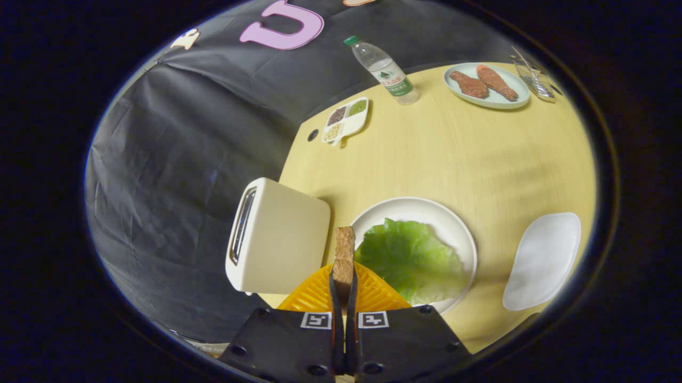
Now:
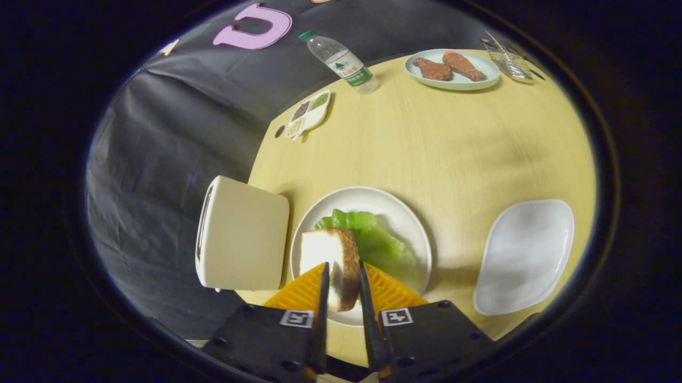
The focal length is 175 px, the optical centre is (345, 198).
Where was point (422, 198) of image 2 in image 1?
[467, 209]
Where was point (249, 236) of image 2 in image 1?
[292, 241]
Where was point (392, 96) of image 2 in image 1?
[434, 108]
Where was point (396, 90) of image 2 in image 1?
[436, 102]
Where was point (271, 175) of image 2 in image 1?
[306, 178]
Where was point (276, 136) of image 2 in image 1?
[309, 139]
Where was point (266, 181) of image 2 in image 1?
[301, 184]
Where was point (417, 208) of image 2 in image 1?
[462, 218]
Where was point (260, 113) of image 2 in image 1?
[290, 115]
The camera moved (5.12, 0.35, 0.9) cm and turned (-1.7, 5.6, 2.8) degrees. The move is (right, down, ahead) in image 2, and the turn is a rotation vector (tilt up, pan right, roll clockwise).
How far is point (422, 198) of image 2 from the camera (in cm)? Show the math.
Same point in image 1: (467, 209)
Lens distortion: too large to triangulate
Depth: about 20.8 cm
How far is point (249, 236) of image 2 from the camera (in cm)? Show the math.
Same point in image 1: (292, 241)
Lens distortion: too large to triangulate
Depth: about 25.5 cm
